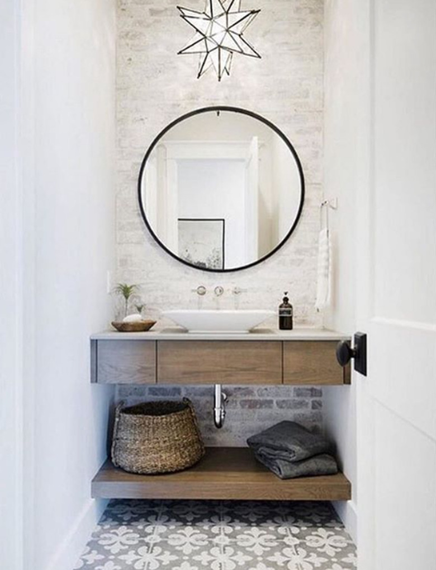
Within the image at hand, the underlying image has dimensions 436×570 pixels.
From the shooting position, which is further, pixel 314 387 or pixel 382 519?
pixel 314 387

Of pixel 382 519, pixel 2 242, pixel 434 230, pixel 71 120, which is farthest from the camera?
pixel 71 120

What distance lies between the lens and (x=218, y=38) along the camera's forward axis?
9.50 ft

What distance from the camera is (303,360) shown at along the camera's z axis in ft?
7.99

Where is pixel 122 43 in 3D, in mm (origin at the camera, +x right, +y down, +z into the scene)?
(-561, -1416, 3059)

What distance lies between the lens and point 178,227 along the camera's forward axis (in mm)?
3068

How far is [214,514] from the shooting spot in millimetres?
2596

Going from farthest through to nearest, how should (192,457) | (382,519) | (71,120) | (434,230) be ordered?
(192,457) → (71,120) → (382,519) → (434,230)

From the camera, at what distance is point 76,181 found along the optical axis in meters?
2.21

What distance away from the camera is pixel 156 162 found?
3070 millimetres

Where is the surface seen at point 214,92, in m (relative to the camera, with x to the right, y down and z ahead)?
(-0.02, -1.13, 3.07)

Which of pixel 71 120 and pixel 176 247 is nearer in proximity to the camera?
pixel 71 120

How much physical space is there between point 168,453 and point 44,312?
1.11 m

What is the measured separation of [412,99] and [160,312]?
7.60 feet

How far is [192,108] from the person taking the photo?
10.1 ft

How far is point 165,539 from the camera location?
91.8 inches

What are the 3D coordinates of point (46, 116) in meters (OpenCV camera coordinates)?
(-0.60, -0.58, 1.80)

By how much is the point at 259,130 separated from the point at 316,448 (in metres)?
1.81

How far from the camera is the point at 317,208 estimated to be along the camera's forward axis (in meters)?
3.05

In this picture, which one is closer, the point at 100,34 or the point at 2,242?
the point at 2,242

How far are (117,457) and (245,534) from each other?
2.36ft

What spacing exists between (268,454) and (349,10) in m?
2.21

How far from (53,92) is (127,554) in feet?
6.13
